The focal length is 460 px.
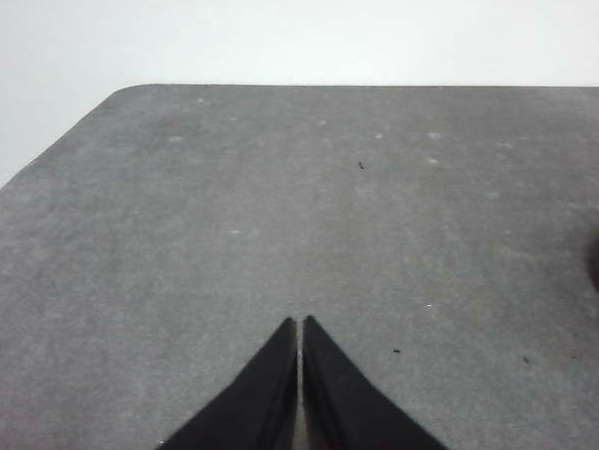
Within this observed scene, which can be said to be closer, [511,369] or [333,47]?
[511,369]

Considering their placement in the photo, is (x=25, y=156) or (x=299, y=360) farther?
(x=25, y=156)

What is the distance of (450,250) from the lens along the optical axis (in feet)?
1.139

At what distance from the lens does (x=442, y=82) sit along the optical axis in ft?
2.247

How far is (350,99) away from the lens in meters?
0.645

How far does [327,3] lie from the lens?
2.045 feet

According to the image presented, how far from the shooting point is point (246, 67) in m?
0.669

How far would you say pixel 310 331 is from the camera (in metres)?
0.112

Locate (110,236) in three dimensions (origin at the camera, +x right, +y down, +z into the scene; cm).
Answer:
(-14.8, 0.9, 36.0)

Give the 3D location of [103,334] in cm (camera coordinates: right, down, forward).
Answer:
(-11.7, 6.6, 27.5)

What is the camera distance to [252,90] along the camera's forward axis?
675 mm

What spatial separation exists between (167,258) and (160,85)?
1.454ft

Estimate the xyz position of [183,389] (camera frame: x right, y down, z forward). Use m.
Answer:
(-0.061, 0.087, 0.244)

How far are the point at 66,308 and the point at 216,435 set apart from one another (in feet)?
0.853

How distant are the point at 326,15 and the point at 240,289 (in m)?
0.471

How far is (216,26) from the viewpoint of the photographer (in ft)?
2.096

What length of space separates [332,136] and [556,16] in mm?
385

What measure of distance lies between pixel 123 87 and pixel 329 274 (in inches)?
20.30

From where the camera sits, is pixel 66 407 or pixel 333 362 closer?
pixel 333 362

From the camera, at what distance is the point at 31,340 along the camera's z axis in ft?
0.890

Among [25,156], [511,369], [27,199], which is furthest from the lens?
[25,156]

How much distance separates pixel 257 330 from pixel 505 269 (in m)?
0.183

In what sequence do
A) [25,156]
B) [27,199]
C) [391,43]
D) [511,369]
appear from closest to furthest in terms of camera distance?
[511,369] → [27,199] → [391,43] → [25,156]
